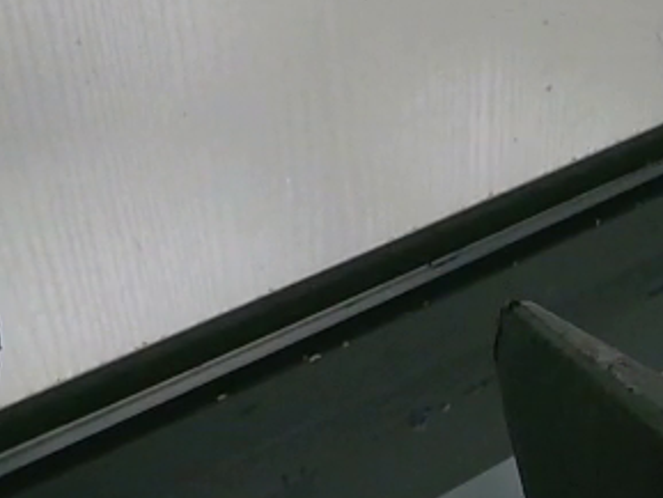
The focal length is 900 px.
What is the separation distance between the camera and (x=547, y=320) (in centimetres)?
13.5

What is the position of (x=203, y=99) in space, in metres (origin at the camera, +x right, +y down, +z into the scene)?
(-0.039, -0.045, 0.268)

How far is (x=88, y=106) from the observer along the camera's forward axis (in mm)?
248

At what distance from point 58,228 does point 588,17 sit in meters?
0.211

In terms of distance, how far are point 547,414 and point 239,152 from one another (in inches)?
6.96

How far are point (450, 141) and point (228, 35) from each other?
10.8 cm

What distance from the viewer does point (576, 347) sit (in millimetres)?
121

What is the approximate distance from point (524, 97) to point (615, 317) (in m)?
0.160

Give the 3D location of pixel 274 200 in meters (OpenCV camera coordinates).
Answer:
(-0.020, -0.016, 0.304)

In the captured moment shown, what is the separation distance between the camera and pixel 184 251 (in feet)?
0.963

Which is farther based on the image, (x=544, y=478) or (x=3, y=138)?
(x=3, y=138)

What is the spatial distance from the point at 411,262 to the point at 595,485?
252 millimetres

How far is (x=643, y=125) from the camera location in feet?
1.308

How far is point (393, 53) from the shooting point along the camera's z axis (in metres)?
0.300

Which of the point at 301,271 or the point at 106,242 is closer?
the point at 106,242

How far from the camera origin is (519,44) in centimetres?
33.1

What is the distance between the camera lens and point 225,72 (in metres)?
0.267

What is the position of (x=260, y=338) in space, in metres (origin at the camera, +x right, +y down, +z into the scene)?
(-0.027, 0.033, 0.337)

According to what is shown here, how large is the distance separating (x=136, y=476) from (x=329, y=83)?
0.160 metres

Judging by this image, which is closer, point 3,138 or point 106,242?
point 3,138

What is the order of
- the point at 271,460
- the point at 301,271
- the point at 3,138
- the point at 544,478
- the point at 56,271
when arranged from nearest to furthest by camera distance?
the point at 544,478 → the point at 3,138 → the point at 56,271 → the point at 301,271 → the point at 271,460

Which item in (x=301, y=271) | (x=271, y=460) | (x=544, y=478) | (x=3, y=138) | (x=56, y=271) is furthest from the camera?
(x=271, y=460)

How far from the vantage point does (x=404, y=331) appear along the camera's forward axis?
375 millimetres
